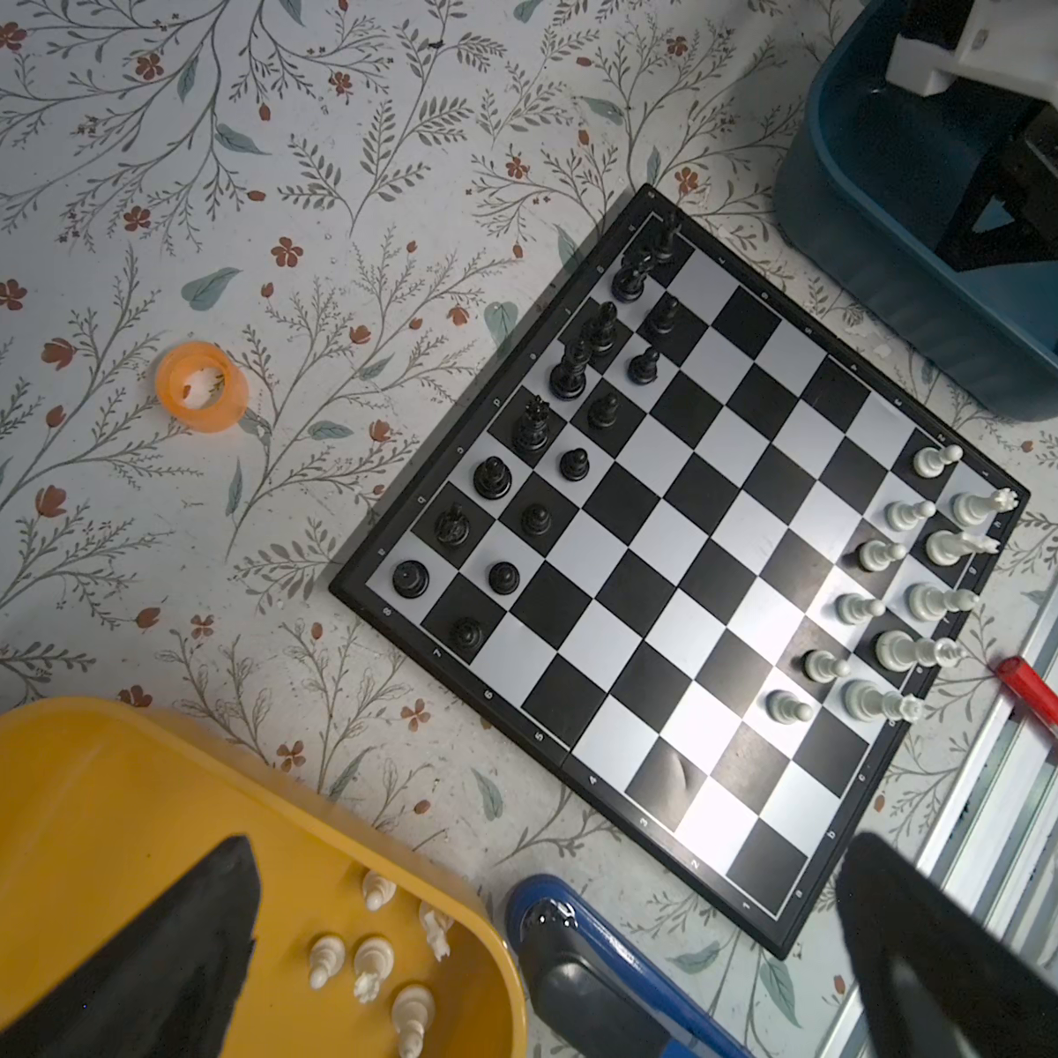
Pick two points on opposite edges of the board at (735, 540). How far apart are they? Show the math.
Actual size ≈ 27.9 cm
Opposite edges: (549, 769), (875, 369)
Apparent size = √((875 - 549)² + (769 - 369)²) = 516 px
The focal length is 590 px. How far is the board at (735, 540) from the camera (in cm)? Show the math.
Depth = focal length · actual size / apparent size = 590 · 27.9 / 516 = 31.9 cm
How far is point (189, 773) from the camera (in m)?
0.285
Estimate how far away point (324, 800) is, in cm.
28.2
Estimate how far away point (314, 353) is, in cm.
32.7
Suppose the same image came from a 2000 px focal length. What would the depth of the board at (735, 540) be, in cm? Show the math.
Depth = focal length · actual size / apparent size = 2000 · 27.9 / 516 = 108.1 cm
